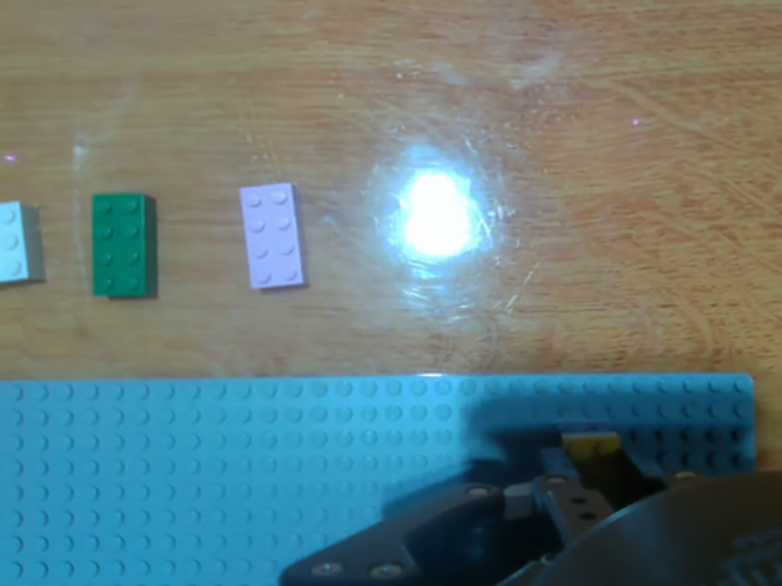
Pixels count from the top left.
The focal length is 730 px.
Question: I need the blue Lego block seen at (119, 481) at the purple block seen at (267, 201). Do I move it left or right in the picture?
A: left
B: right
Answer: B

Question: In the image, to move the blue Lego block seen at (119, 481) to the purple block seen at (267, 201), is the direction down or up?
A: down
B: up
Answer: B

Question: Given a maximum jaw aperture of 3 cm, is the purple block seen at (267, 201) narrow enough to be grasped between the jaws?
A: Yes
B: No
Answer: A

